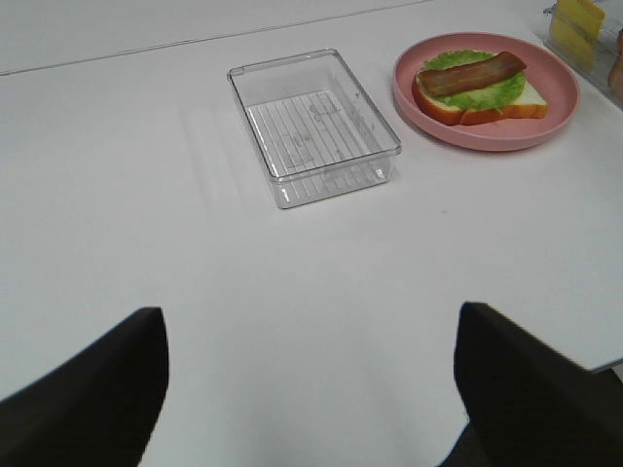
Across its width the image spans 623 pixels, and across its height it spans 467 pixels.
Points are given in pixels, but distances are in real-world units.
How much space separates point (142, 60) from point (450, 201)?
449mm

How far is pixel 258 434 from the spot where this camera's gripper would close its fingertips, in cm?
25.4

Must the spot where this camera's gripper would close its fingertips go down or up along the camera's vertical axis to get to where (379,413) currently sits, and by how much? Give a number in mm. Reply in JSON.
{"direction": "down", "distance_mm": 113}

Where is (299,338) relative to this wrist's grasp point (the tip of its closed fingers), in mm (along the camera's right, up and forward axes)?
(-8, -69, 266)

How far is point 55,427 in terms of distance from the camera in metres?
0.070

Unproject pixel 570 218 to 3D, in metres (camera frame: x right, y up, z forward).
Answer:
(0.250, -0.006, 0.465)

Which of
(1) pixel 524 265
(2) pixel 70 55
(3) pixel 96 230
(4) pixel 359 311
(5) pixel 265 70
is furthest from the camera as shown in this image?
(2) pixel 70 55

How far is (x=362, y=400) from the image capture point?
1.159ft

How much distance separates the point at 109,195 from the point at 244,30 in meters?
0.342

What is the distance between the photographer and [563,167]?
510 mm

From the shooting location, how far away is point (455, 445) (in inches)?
13.17

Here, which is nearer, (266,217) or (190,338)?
(190,338)

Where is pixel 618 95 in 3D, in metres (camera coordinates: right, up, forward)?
(0.365, 0.138, 0.573)

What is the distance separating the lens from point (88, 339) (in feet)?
1.275

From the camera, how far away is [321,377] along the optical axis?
0.365 meters

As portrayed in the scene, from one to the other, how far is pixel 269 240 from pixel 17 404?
1.233 ft

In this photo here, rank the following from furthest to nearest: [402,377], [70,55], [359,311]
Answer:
[70,55] > [359,311] > [402,377]

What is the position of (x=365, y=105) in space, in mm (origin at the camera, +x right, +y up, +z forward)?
(60, 115, 517)

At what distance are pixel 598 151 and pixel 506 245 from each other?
0.182 metres

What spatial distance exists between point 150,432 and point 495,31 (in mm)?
724

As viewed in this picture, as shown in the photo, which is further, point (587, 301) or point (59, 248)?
point (59, 248)

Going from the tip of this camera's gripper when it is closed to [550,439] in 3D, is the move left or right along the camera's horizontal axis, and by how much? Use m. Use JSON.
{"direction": "right", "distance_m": 0.039}

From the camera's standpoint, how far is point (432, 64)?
22.95 inches

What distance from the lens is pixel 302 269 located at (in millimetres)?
430

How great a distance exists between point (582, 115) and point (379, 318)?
1.216ft

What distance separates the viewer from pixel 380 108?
1.904 feet

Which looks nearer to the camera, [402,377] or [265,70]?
[402,377]
